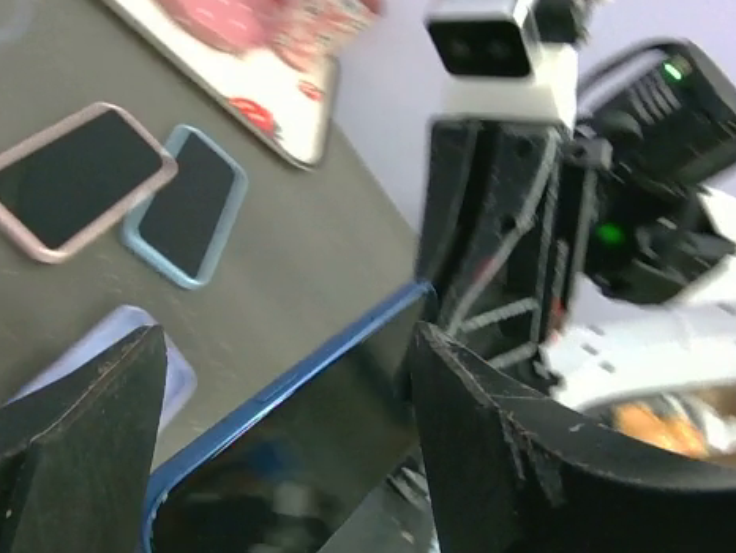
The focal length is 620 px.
Looking at the phone seen at 54,191, how wide is it? around 8.3 centimetres
Distance of the case seen at 131,228 from the lens? around 45.9 centimetres
What distance is there between the phone seen at 54,191 and the case seen at 131,228? around 6.5 centimetres
